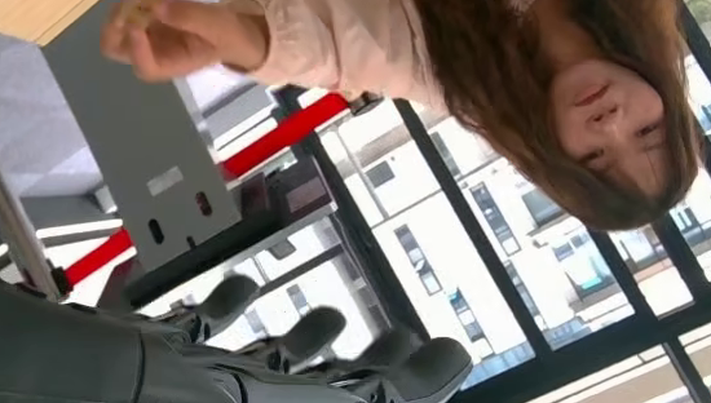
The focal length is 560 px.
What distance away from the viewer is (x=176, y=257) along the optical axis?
99.1cm

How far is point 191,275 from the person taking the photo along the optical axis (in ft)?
3.191

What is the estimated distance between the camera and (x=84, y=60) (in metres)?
1.061

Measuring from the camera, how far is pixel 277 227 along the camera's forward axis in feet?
3.234

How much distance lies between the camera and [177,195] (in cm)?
101.5

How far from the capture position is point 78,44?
3.502 feet

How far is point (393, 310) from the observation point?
12.145 ft

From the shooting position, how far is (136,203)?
1014mm

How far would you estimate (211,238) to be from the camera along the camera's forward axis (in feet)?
3.274
